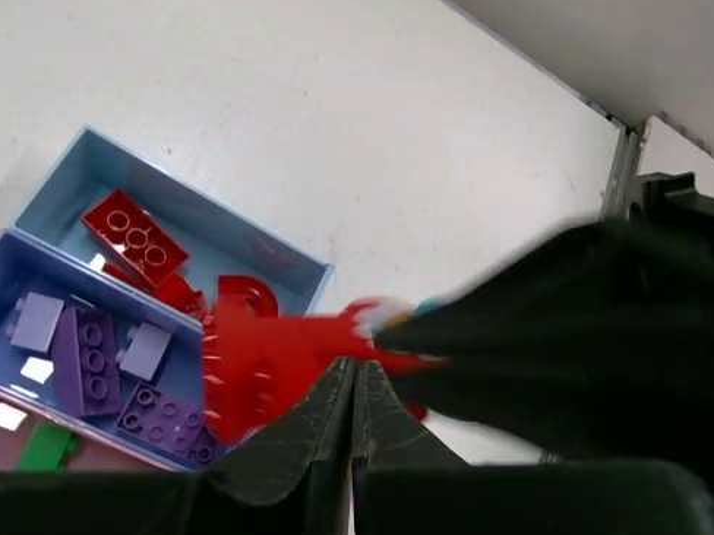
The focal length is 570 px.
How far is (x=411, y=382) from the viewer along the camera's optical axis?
0.17 m

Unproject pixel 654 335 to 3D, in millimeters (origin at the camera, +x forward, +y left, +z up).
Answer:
(124, -66, -15)

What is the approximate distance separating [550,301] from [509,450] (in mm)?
338

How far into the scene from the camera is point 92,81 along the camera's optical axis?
1.367ft

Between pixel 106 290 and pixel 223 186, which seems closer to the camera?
pixel 106 290

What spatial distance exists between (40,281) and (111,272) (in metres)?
0.04

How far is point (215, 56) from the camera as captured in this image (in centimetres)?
45.9

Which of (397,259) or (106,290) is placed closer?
(106,290)

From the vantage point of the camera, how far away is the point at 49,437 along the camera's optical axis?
0.32 meters

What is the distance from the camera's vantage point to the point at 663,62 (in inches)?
22.93

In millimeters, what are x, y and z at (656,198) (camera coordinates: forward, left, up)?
(167, -88, 21)

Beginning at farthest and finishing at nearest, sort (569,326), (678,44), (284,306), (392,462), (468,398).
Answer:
(678,44), (284,306), (468,398), (569,326), (392,462)

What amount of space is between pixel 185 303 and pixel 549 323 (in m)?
0.27

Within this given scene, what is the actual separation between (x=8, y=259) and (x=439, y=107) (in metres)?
0.37

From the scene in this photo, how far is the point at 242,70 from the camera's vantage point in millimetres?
465

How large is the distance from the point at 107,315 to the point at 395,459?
1.036ft

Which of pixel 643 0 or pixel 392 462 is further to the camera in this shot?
pixel 643 0

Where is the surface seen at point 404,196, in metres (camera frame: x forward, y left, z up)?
(0.490, -0.041, 0.059)

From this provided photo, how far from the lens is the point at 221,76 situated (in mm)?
456

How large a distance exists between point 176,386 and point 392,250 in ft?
0.65

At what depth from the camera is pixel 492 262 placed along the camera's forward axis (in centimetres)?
50.5

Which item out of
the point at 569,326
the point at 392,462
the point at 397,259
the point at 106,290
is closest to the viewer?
the point at 392,462

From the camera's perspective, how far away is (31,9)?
41.4cm
